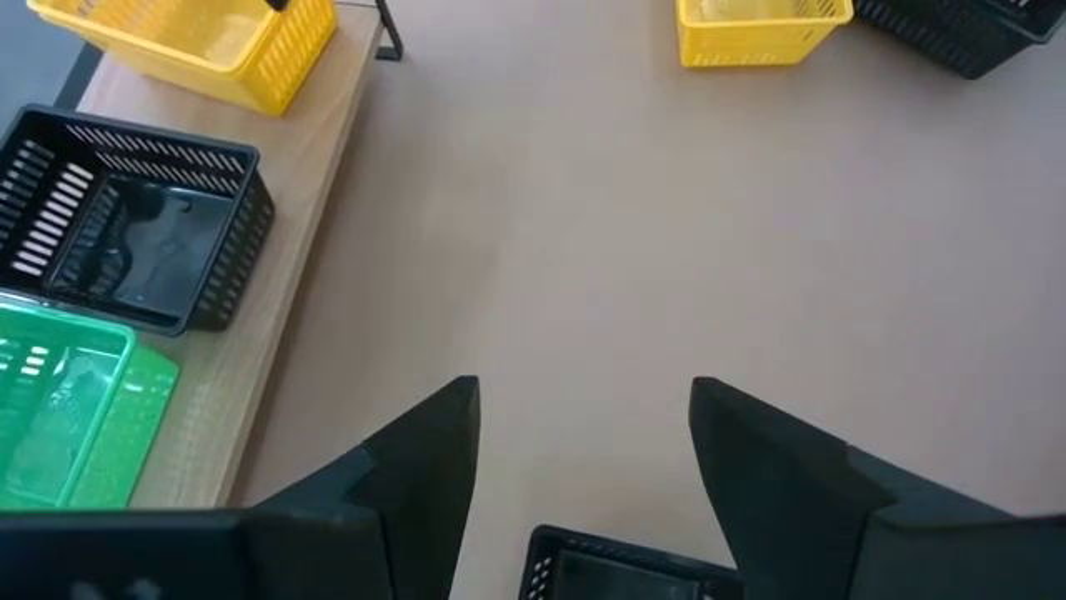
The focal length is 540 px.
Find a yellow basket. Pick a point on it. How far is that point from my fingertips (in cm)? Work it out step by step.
Where the fingertips would meet: pixel (587, 400), depth ≈ 11.0 cm
Yellow basket: pixel (735, 32), depth ≈ 39.0 cm
Forward = object depth - fingertip depth = 39.0 - 11.0 = 28.0 cm
Right of the fingertips ≈ 13.4 cm
Down from the fingertips ≈ -21.8 cm
Straight-line distance = sqrt(forward^2 + right^2 + down^2) = sqrt(28.0^2 + 13.4^2 + (-21.8)^2) = 37.9 cm
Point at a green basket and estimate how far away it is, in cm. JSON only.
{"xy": [87, 384], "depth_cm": 33.1}
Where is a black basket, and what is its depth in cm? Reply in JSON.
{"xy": [139, 207], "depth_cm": 36.9}
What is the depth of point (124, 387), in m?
0.275
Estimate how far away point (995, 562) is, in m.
0.043
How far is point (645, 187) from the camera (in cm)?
40.3
